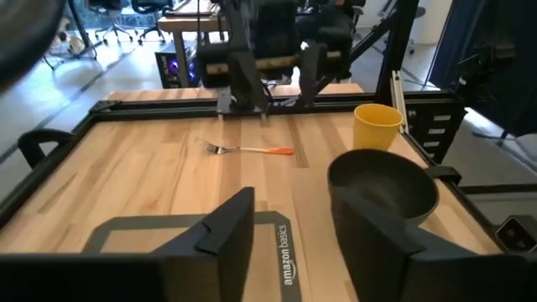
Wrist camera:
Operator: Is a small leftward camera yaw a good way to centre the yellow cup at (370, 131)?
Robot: no
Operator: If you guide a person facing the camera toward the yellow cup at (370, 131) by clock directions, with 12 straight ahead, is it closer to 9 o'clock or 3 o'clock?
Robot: 9 o'clock
